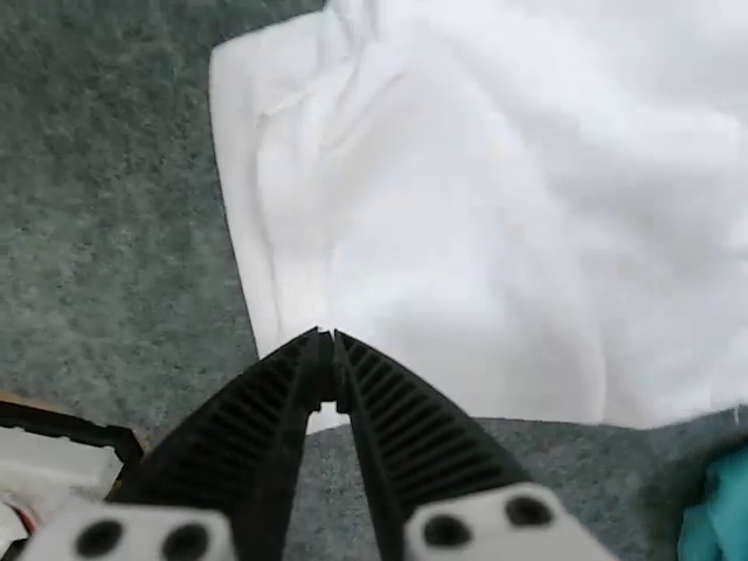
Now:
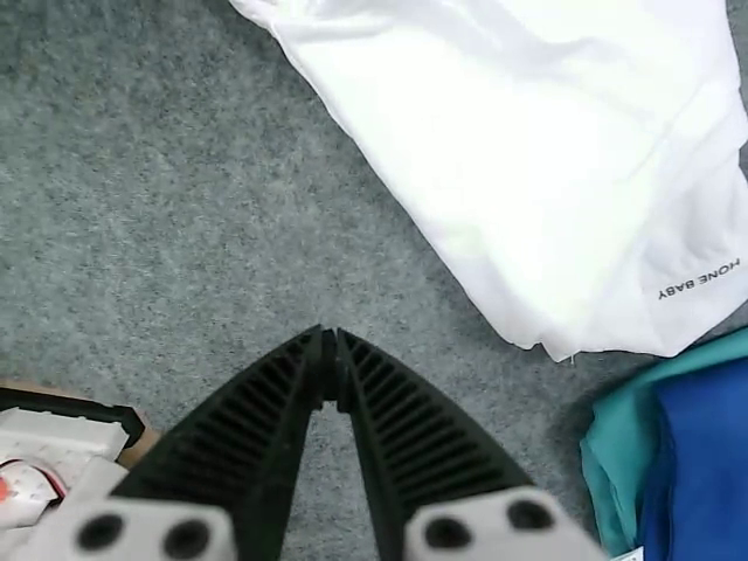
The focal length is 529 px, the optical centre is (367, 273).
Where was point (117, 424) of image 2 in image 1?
[109, 450]
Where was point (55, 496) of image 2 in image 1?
[24, 534]
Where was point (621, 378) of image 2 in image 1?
[741, 435]
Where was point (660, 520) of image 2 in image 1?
out of view
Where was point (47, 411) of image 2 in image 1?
[18, 428]
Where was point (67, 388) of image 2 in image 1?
[49, 400]
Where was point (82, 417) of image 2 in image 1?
[65, 438]
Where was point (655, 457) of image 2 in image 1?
out of view
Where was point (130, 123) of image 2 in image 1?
[173, 57]
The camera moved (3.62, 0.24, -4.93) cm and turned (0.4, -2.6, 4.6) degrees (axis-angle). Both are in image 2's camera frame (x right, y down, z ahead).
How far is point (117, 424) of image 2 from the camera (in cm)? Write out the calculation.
In image 1: (109, 450)
Lens distortion: small
Without the rotation = (109, 450) rotated by (-0.4, 2.6, -4.6) degrees = (152, 469)
Parallax in y = 469 − 424 = 45 px
Pixels from centre = 469 − 273 = 196 px
Depth = (focal length × move down − pixels from centre × move ahead) / parallax = (529 × 0.24 − 196 × (-4.93)) / 45 = (126.96 − (-966.28)) / 45 = 1093.24 / 45 = 24.3 cm
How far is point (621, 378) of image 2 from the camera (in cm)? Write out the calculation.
In image 1: (741, 435)
Lens distortion: small
Without the rotation = (741, 435) rotated by (-0.4, 2.6, -4.6) degrees = (792, 412)
Parallax in x = 792 − 621 = 171 px
Pixels from centre = 792 − 367 = 425 px
Depth = (focal length × move right − pixels from centre × move ahead) / parallax = (529 × 3.62 − 425 × (-4.93)) / 171 = (1914.98 − (-2095.25)) / 171 = 4010.23 / 171 = 23.5 cm
